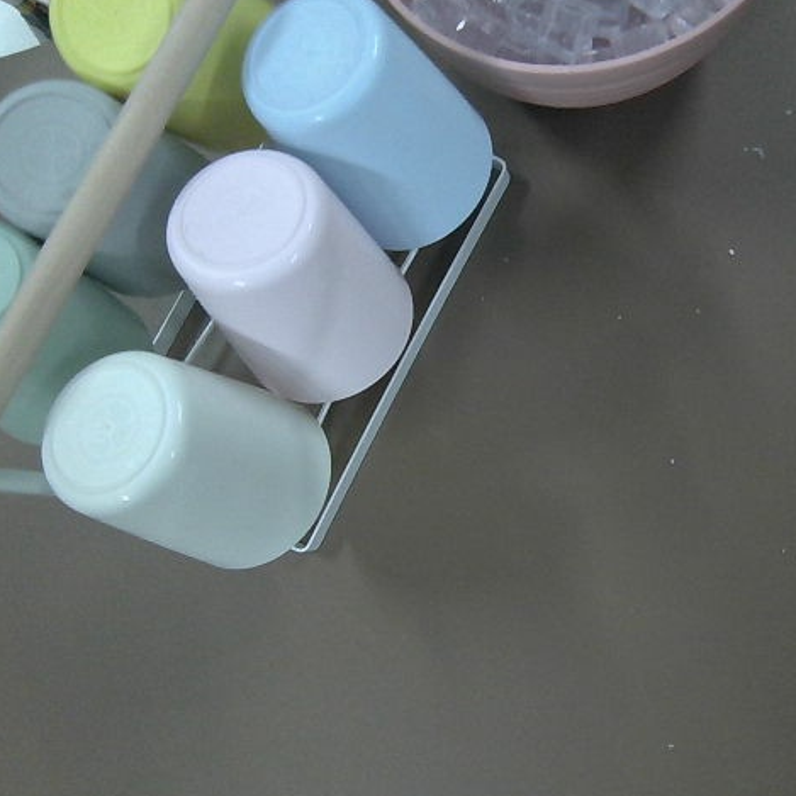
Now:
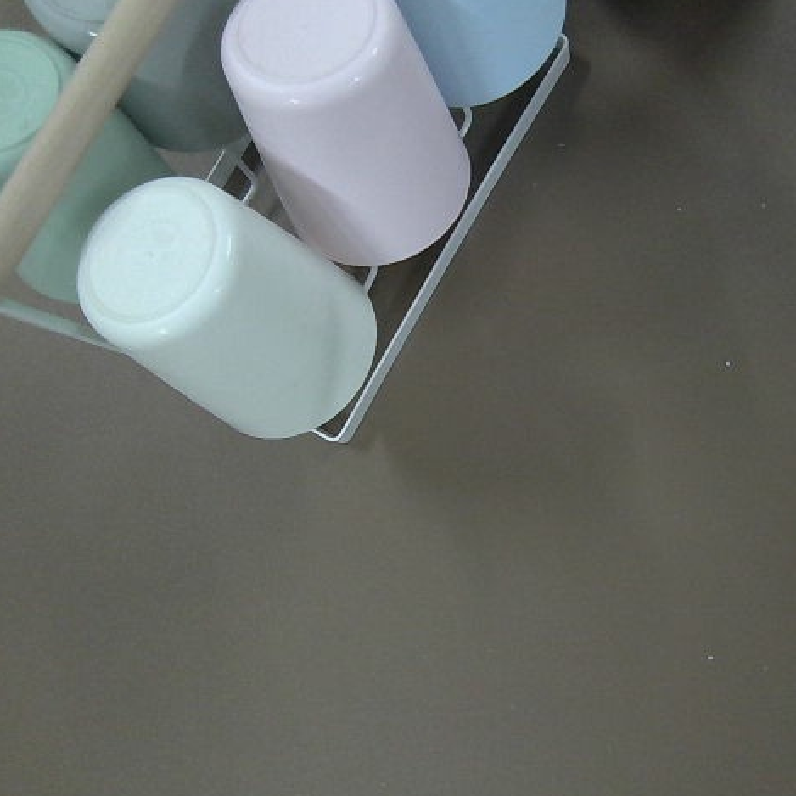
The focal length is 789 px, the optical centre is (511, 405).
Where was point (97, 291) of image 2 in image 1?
[60, 464]
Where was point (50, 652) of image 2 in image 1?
[39, 766]
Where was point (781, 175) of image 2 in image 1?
[712, 281]
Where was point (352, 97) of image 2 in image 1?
[289, 274]
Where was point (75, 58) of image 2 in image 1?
[37, 243]
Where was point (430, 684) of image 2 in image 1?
[403, 785]
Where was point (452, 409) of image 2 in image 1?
[413, 516]
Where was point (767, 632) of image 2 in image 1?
[721, 720]
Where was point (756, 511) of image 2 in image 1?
[704, 604]
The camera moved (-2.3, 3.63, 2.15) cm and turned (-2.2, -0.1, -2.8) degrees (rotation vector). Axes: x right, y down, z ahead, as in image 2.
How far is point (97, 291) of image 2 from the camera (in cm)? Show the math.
In image 1: (60, 464)
Lens distortion: small
With the camera's turn undone = (60, 464) rotated by (2.2, 0.1, 2.8) degrees = (61, 412)
Parallax in y = 412 - 291 = 121 px
Pixels from centre = 412 - 405 = 7 px
Depth = (focal length * move down - pixels from centre * move ahead) / parallax = (789 * 3.63 - 7 * 2.15) / 121 = (2864.07 - 15.05) / 121 = 2849.02 / 121 = 23.5 cm
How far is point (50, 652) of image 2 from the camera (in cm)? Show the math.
In image 1: (39, 766)
Lens distortion: small
With the camera's turn undone = (39, 766) rotated by (2.2, 0.1, 2.8) degrees = (32, 707)
Parallax in y = 707 - 652 = 55 px
Pixels from centre = 707 - 405 = 302 px
Depth = (focal length * move down - pixels from centre * move ahead) / parallax = (789 * 3.63 - 302 * 2.15) / 55 = (2864.07 - 649.3) / 55 = 2214.77 / 55 = 40.3 cm
